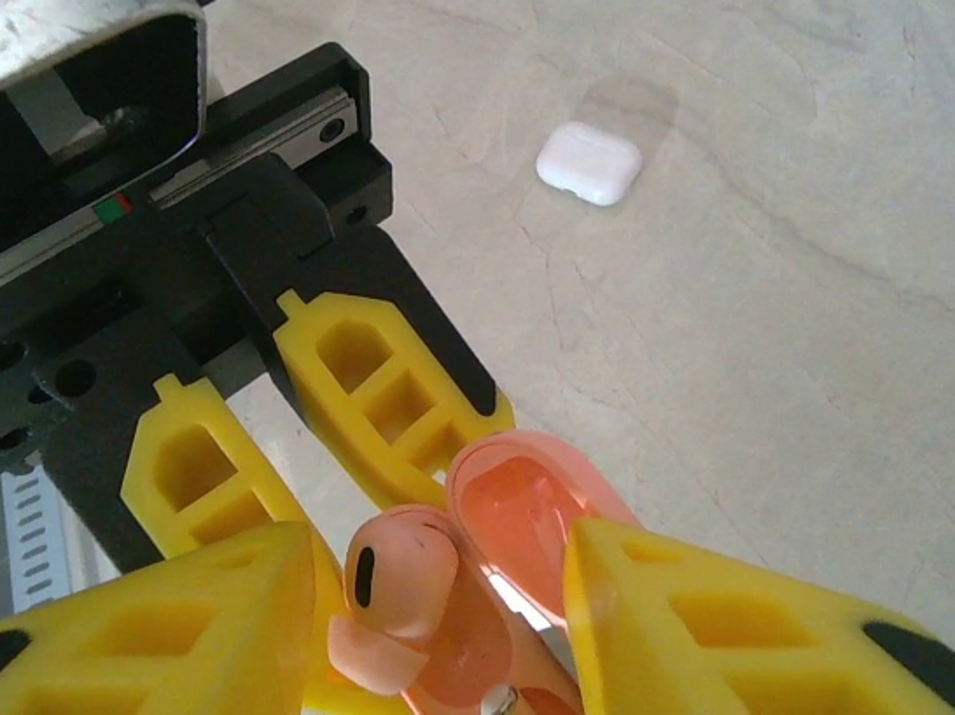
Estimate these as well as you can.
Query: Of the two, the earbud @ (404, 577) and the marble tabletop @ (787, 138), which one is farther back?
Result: The marble tabletop.
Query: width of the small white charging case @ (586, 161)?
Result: 5.7 centimeters.
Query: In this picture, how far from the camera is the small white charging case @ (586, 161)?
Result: 41.6 centimeters.
